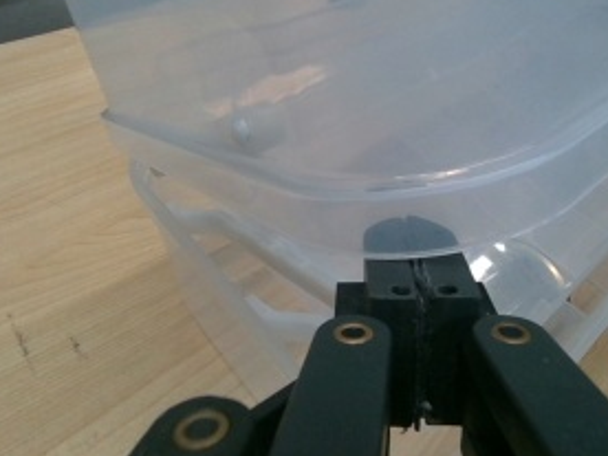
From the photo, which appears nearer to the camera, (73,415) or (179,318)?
(73,415)

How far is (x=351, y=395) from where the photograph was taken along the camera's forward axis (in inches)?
2.36

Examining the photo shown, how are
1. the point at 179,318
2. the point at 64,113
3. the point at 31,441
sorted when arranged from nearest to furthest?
the point at 31,441 < the point at 179,318 < the point at 64,113

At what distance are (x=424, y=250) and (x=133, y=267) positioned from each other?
0.23 meters

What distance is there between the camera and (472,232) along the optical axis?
0.09 meters

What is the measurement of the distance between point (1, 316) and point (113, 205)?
8.9 cm

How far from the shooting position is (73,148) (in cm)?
35.4

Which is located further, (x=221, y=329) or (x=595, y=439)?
(x=221, y=329)

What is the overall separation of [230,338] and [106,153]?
0.18m

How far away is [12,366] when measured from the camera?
253 mm

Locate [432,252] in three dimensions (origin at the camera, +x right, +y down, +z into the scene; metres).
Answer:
(0.026, 0.005, 0.096)

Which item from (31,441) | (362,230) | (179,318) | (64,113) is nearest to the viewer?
(362,230)

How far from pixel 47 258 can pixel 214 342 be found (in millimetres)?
116

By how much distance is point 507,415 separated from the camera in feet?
0.19

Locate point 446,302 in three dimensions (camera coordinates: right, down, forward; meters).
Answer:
(0.024, 0.013, 0.079)

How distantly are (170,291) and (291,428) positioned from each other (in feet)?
0.79

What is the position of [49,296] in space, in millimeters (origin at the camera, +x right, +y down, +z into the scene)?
(-139, 38, 278)

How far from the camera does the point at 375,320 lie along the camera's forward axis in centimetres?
7.7

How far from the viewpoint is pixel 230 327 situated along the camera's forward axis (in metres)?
0.24

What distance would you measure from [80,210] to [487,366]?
0.30 meters

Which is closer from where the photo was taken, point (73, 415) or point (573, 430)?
point (573, 430)

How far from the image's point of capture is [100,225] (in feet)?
1.02

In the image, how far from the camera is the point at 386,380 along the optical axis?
6.3cm
